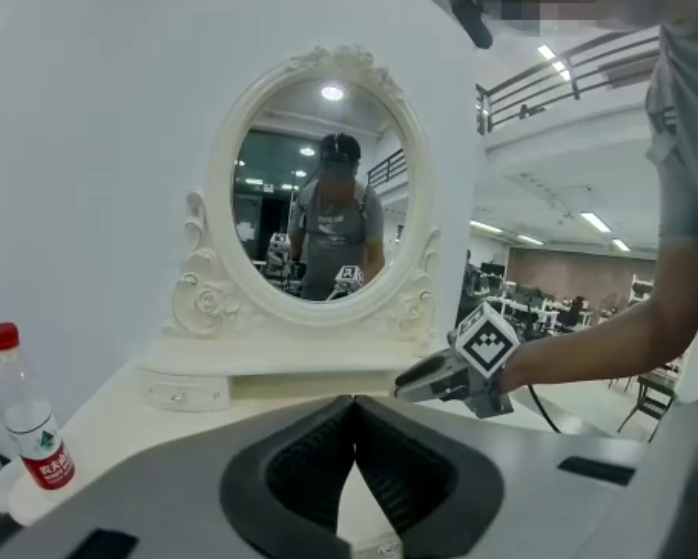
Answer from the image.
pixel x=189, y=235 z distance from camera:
16.8 inches
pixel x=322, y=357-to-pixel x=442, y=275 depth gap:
6.7 inches
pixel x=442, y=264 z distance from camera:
25.7 inches
